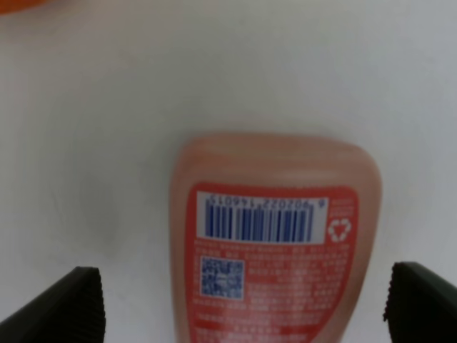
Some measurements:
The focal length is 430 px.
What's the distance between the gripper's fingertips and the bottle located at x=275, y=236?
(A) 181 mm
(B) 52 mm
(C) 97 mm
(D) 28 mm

D

